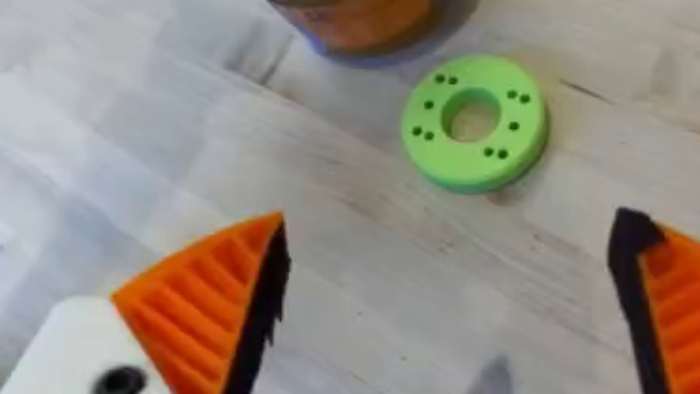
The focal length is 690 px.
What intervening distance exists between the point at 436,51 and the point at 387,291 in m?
0.168

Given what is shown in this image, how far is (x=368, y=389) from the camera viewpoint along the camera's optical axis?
1.288 feet

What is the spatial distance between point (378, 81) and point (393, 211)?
9.7 centimetres

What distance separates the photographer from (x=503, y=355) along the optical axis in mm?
371

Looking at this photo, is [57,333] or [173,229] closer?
[57,333]

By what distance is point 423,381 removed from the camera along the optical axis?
38.2 centimetres

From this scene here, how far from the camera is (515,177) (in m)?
0.399

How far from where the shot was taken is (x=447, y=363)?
0.381 m

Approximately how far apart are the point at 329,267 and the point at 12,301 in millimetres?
241

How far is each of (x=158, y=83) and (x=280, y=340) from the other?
0.766 feet

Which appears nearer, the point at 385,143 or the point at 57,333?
the point at 57,333

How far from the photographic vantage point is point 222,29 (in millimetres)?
541

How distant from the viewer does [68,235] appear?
0.519 meters

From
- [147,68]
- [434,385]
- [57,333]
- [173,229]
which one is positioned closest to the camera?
[57,333]

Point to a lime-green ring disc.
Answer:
[477,119]

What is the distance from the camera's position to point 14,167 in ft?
1.853

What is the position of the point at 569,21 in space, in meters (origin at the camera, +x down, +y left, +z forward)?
(-0.114, -0.142, 0.433)

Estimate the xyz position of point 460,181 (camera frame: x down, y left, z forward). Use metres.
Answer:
(-0.009, -0.066, 0.400)
